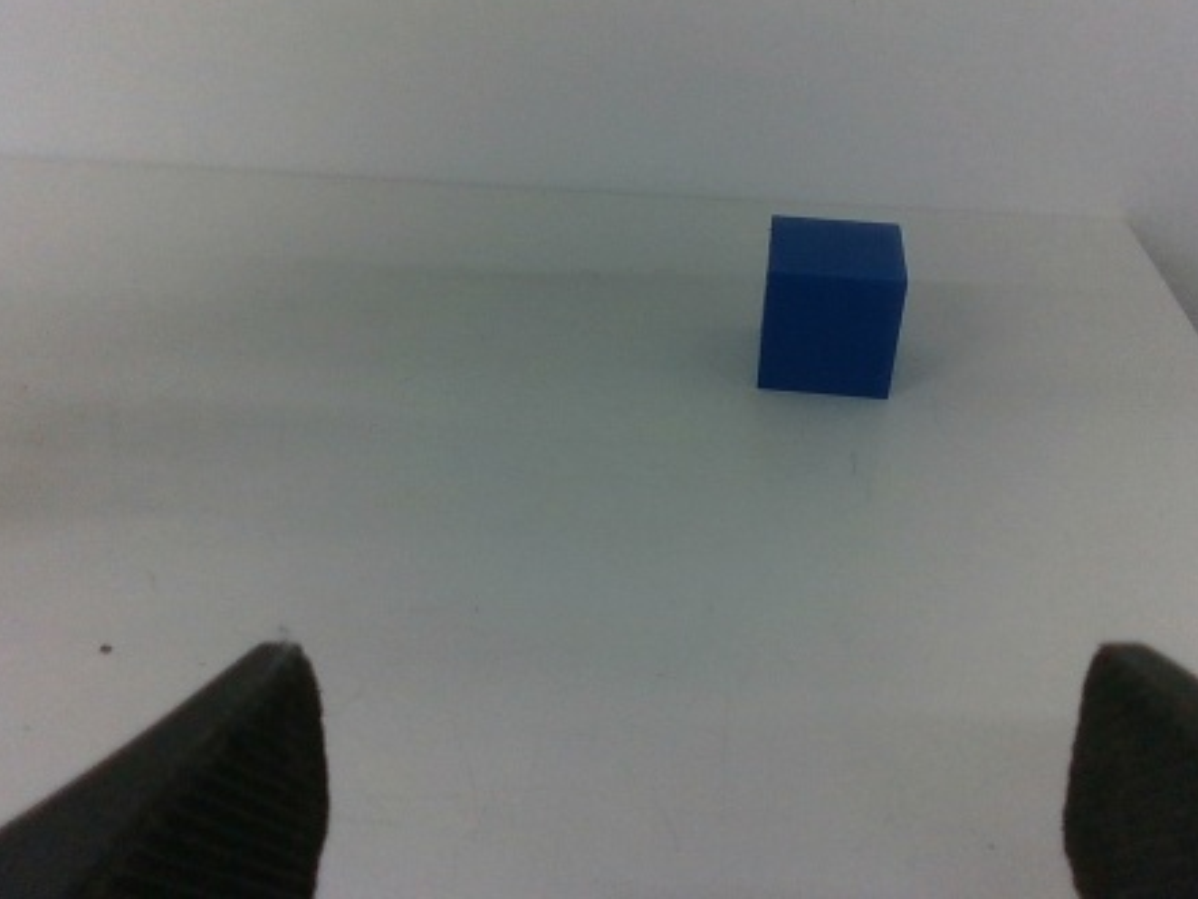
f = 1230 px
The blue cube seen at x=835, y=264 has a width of 5 cm.
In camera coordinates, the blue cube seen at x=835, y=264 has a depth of 45 cm.
